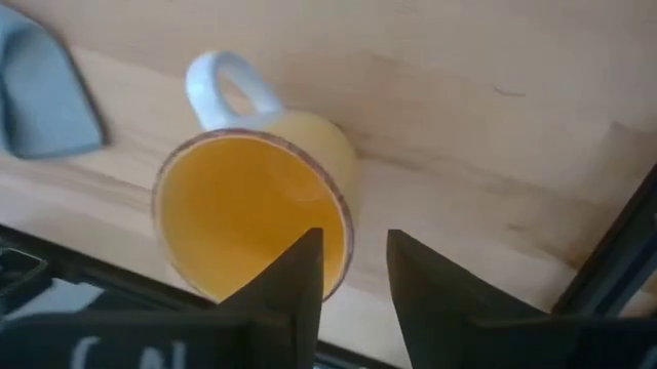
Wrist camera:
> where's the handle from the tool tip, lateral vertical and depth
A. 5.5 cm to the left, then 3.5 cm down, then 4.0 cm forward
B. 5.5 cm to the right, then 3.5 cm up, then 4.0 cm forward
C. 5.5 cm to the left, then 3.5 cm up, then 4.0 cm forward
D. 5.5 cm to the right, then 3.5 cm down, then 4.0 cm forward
C
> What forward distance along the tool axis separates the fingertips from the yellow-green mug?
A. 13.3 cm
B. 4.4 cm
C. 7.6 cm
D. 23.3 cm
B
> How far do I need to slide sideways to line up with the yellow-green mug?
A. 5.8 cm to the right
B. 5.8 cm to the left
B
